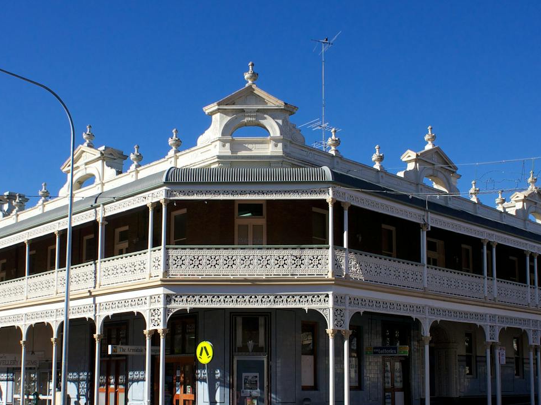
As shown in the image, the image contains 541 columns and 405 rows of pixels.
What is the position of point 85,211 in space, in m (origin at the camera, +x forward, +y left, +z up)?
(26.08, 6.01, -0.29)

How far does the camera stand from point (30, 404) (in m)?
33.0

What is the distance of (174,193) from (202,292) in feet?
9.49

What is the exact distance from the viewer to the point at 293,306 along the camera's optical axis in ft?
73.0

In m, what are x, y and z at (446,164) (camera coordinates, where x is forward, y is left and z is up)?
(32.57, -7.05, 1.52)

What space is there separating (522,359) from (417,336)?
28.0ft

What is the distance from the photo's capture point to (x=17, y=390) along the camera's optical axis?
33917 mm

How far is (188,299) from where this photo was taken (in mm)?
22384

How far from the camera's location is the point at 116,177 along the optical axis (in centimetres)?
2860

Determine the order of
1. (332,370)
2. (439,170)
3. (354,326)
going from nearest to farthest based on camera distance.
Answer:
(332,370) < (354,326) < (439,170)

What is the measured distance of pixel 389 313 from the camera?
24.4 meters

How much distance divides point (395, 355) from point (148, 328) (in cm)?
818

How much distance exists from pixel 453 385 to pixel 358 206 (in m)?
11.3

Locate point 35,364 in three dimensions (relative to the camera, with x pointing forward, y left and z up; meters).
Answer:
(30.22, 8.87, -6.10)

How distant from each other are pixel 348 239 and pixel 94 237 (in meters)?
9.98

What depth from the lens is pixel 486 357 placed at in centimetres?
2864

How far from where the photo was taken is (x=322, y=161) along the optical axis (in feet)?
87.0

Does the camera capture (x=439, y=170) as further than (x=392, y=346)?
Yes

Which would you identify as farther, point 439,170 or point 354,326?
point 439,170

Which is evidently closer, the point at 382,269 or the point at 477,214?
the point at 382,269

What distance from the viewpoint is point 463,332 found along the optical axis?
32425mm

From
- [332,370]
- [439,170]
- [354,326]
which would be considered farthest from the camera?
[439,170]

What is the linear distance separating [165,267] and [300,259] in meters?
3.79
